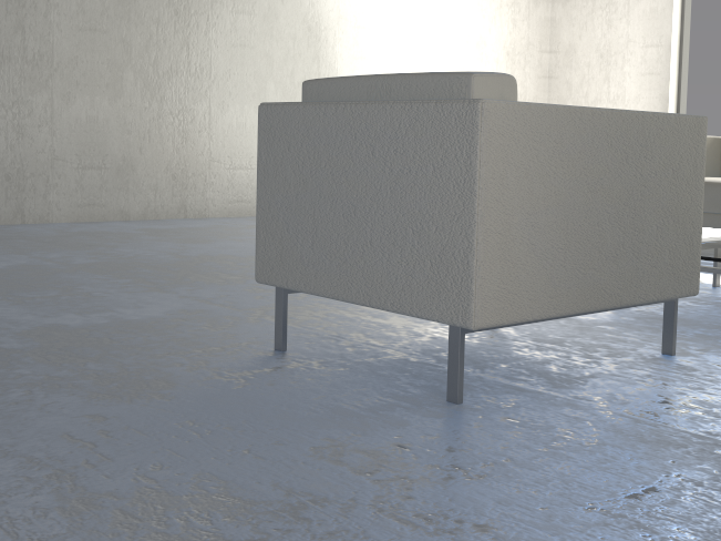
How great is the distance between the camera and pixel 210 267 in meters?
3.87

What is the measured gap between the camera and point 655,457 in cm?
162

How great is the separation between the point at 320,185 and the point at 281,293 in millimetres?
312

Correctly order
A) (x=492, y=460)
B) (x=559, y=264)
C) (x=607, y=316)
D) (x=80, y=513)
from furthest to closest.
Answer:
(x=607, y=316)
(x=559, y=264)
(x=492, y=460)
(x=80, y=513)

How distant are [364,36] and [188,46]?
4.63 ft

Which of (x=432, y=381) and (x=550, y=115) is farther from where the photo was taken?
(x=432, y=381)

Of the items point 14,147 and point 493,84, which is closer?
point 493,84

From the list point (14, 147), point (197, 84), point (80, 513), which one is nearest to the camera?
point (80, 513)

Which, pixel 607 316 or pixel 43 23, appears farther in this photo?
pixel 43 23

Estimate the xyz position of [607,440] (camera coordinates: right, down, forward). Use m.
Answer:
(0.43, 0.30, 1.71)

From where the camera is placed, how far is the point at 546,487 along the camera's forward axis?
1.48m

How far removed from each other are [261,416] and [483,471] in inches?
18.6

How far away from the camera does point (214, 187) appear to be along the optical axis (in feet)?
20.5

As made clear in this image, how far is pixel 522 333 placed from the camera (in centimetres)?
267

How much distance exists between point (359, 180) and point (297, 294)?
1.22m

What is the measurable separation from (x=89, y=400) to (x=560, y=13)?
691 centimetres

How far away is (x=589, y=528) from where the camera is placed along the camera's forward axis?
4.34 feet

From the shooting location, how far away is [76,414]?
72.1 inches

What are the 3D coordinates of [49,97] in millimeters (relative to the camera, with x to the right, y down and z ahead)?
(-1723, -964, 5512)

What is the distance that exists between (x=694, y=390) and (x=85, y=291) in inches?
78.2

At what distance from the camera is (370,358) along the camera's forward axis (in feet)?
7.63

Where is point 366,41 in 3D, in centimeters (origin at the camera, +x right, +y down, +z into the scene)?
(4, -162, 689)

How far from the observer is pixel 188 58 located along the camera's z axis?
6026 millimetres
